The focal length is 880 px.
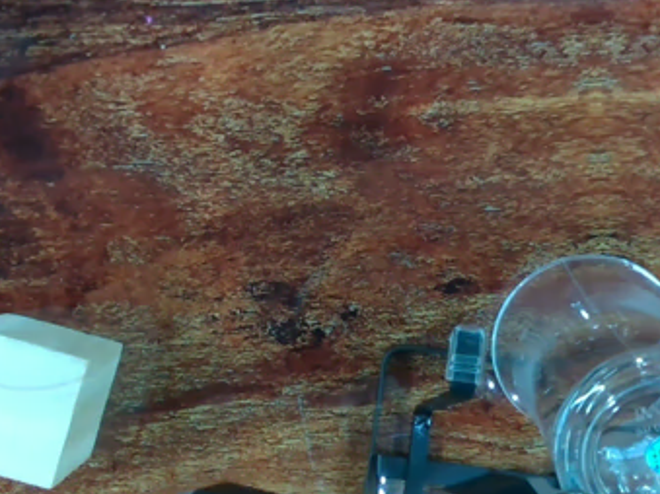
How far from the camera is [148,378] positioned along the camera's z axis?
0.445 m

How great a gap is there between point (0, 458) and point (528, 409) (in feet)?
0.745

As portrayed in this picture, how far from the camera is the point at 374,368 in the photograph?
1.449 feet

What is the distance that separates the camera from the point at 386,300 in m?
0.442

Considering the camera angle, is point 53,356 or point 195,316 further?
point 195,316

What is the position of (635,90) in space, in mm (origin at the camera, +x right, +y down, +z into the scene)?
(153, -79, 437)

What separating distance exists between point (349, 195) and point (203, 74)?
0.094 m

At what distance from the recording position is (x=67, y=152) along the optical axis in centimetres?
44.5

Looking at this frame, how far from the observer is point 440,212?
1.446 ft

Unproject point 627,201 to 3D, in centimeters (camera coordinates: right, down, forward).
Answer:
(15.0, -2.3, 43.8)

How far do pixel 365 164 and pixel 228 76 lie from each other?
0.264 feet

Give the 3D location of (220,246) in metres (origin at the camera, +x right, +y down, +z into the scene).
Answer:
(-0.055, 0.000, 0.443)

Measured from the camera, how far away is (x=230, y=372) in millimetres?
444

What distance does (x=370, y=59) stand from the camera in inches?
17.37

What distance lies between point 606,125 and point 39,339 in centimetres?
29.0

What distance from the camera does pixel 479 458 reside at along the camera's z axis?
0.441m

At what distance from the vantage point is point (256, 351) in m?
0.443

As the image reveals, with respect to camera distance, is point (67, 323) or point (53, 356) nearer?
point (53, 356)

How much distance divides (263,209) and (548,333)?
6.22 inches

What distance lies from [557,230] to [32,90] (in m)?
0.271

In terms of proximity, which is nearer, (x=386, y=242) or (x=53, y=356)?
(x=53, y=356)
